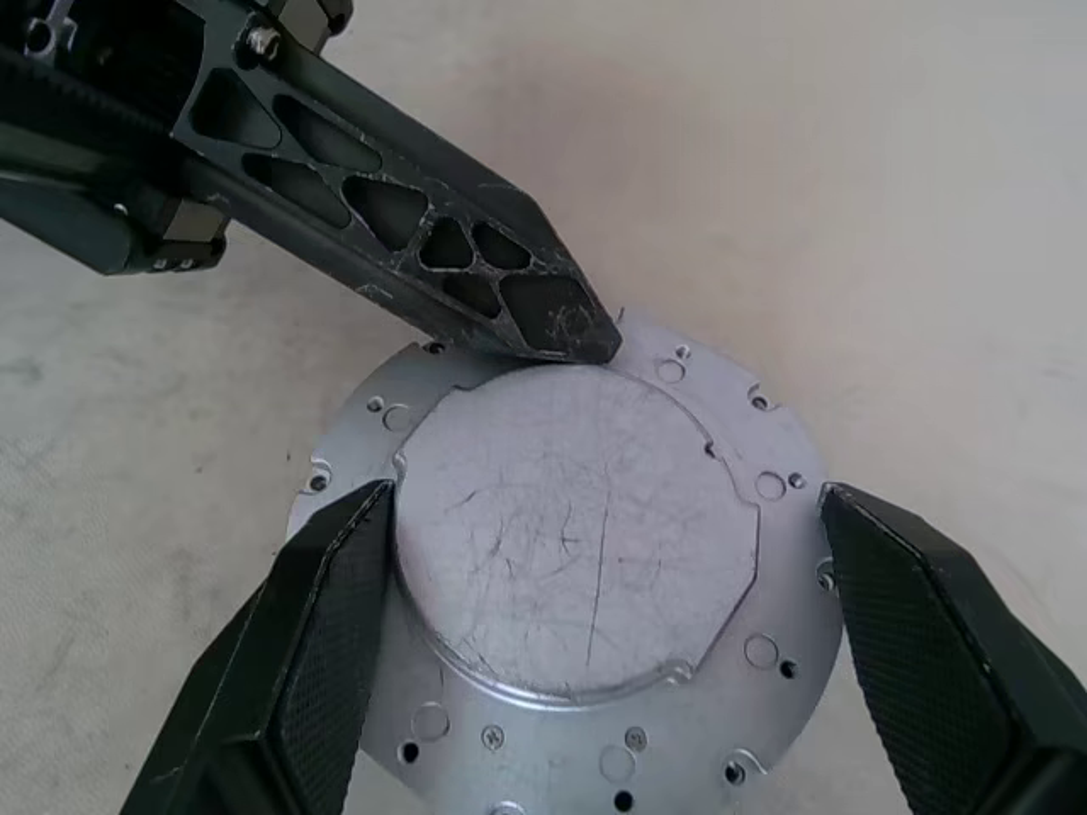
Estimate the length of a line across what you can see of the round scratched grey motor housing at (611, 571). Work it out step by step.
True size ~ 6.5 cm
Edge pixels: (388, 605), (825, 540)
Apparent size = sqrt((825 - 388)**2 + (605 - 540)**2) = 442 px
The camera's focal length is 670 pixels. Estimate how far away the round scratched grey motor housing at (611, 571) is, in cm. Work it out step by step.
Distance = focal length * true size / apparent size = 670 * 6.5 / 442 = 9.9 cm
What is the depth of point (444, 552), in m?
0.096
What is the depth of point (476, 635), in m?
0.091
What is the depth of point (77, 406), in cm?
15.2
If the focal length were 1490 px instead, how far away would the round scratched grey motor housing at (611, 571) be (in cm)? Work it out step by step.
Distance = focal length * true size / apparent size = 1490 * 6.5 / 442 = 21.9 cm
